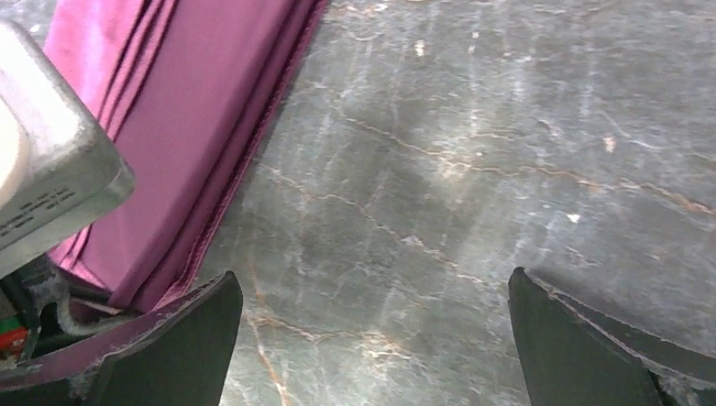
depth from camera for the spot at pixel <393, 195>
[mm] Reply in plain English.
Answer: About 175 millimetres.
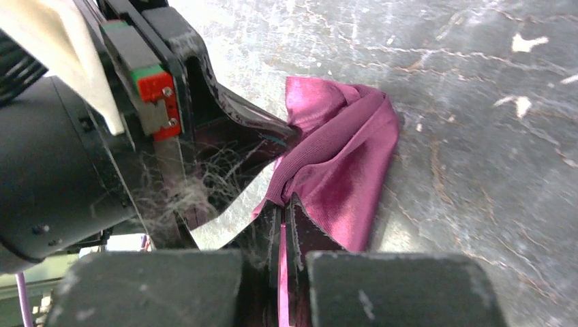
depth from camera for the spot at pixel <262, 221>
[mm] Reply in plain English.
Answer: About 102 millimetres.
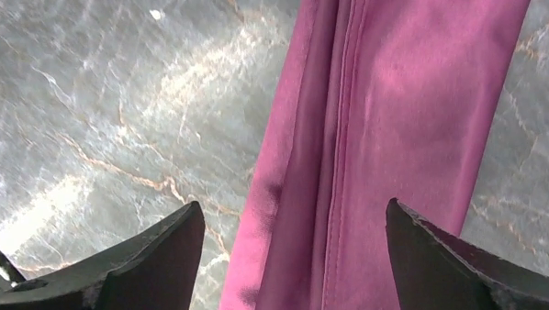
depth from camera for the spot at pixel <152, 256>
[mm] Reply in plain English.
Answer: About 98 millimetres.
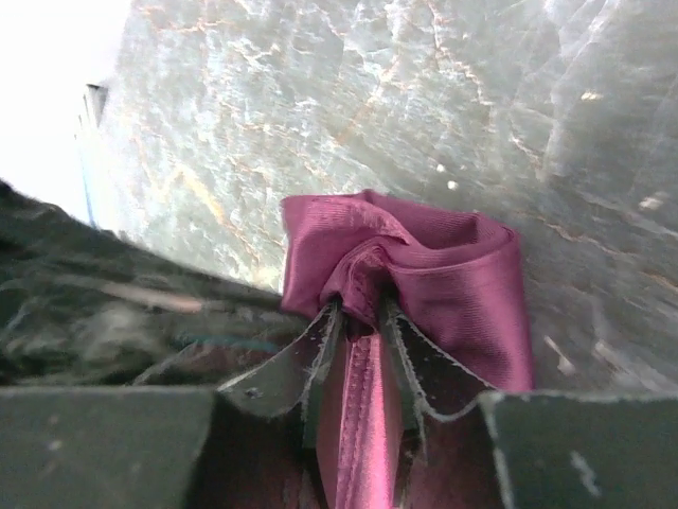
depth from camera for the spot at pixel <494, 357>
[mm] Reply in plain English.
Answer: About 116 millimetres.
